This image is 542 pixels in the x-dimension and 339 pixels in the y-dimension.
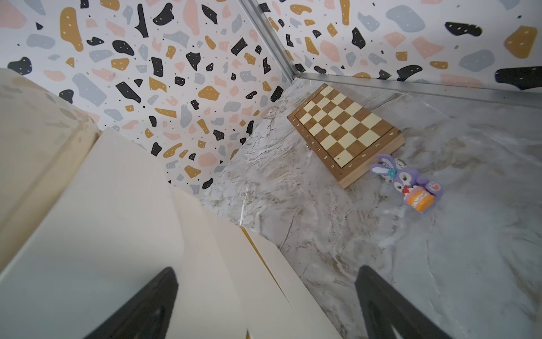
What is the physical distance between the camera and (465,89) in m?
0.302

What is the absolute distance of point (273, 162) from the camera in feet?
1.592

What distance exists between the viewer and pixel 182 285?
0.347 feet

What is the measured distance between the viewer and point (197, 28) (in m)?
0.514

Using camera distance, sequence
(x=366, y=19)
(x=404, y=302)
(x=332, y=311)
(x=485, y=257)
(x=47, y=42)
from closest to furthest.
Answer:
(x=404, y=302), (x=485, y=257), (x=332, y=311), (x=366, y=19), (x=47, y=42)

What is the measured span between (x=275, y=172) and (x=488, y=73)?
1.267 feet

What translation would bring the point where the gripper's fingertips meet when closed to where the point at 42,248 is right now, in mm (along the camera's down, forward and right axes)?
(-22, -22, -88)

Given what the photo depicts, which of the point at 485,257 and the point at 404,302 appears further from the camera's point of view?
the point at 485,257

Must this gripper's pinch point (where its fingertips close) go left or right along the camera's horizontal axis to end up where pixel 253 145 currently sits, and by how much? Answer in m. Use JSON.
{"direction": "left", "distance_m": 0.042}

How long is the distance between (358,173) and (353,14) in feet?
0.932

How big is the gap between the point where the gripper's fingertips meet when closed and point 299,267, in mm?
251

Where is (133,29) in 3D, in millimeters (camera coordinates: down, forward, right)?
(-315, 461, -326)

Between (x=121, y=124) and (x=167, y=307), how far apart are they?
58.9cm

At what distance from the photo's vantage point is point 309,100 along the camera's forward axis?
0.469 meters

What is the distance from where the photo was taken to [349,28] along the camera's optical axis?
1.278 ft

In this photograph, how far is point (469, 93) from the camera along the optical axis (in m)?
0.296

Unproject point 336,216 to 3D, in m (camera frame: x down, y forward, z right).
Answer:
(0.076, 0.321, 0.118)

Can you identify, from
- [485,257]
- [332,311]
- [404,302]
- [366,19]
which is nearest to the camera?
[404,302]

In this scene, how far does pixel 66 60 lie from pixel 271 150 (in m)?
0.512

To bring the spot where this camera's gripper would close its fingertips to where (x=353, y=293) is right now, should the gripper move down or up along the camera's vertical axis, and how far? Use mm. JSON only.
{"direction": "down", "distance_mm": 107}

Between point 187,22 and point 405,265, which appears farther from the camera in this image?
point 187,22

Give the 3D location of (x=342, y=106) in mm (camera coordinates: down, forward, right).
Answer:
(-121, 394, 157)

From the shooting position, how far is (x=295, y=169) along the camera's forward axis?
42.9cm

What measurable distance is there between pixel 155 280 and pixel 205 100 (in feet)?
1.922

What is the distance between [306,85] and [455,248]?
0.480 metres

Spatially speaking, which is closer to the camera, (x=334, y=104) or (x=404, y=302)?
(x=404, y=302)

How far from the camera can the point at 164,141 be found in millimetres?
588
